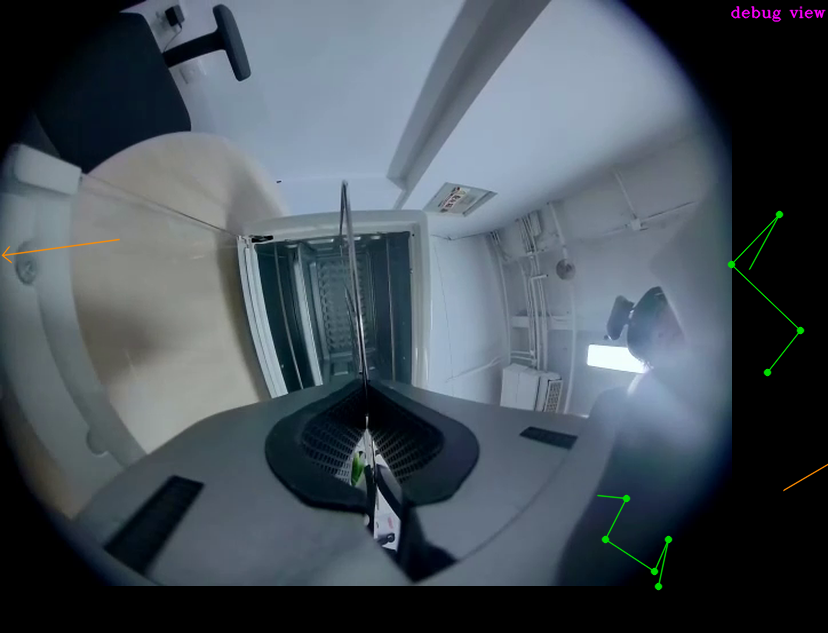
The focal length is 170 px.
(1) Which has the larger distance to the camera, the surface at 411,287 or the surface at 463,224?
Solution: The surface at 463,224, I'd say.
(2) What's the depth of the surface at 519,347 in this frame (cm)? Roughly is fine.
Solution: I'd estimate 186 cm.
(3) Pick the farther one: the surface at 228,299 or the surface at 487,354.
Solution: My answer is the surface at 487,354.
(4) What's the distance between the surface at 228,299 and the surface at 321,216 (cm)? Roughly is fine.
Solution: Roughly 15 cm.
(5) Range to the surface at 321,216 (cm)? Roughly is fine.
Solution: Roughly 20 cm from the viewpoint.
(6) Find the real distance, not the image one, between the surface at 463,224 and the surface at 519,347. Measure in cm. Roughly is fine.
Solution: My estimate is 184 cm.
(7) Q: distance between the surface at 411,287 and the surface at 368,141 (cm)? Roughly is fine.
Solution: About 106 cm, straight-line.
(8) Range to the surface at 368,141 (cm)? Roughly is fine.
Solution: 83 cm from the camera.
